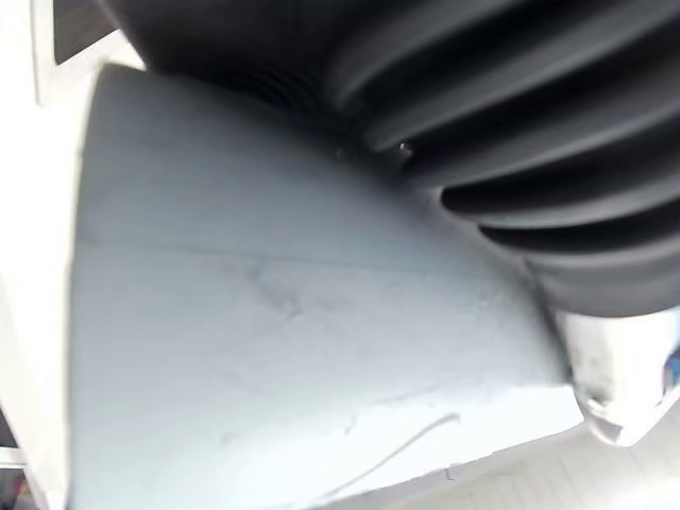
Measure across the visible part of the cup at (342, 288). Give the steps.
Physical size ≈ 10.1 cm
Edge pixels: (70, 287), (531, 290)
Size in pixels = sqrt((531 - 70)^2 + (290 - 287)^2) = 461 px
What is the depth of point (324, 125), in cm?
6.5
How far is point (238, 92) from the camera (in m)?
0.061
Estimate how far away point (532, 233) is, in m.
0.070
